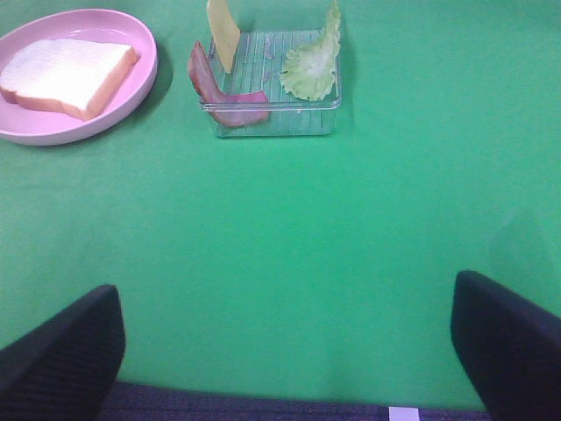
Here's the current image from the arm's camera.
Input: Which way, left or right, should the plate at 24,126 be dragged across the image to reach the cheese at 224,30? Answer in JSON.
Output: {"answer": "right"}
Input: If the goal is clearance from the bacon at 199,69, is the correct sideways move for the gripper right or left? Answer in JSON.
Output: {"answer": "right"}
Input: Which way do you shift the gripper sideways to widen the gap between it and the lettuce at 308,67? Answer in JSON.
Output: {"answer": "left"}
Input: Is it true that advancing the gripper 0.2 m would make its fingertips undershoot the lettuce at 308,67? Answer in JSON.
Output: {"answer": true}
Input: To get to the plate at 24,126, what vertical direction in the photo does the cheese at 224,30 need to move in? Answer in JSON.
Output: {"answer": "down"}
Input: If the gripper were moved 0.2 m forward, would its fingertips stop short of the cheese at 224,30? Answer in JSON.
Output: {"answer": true}
